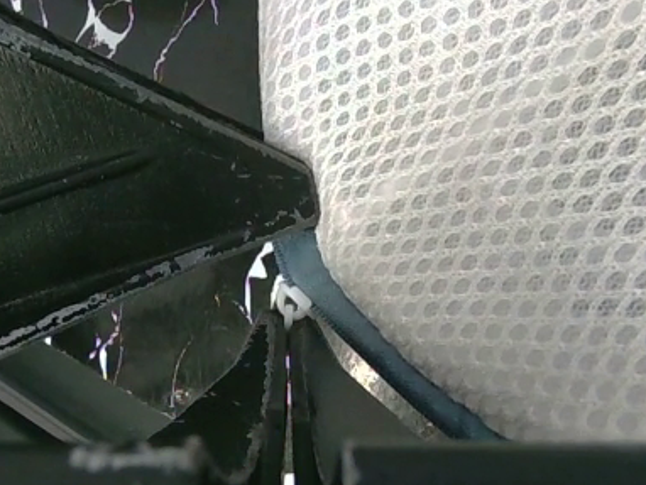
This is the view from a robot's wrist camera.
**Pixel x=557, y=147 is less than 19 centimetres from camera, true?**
yep

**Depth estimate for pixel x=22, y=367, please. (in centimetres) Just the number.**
29

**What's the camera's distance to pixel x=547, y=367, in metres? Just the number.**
0.11

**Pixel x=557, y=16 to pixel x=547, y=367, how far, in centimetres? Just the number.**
5

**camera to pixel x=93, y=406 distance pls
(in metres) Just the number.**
0.27

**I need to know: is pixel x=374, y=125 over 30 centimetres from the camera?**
nope

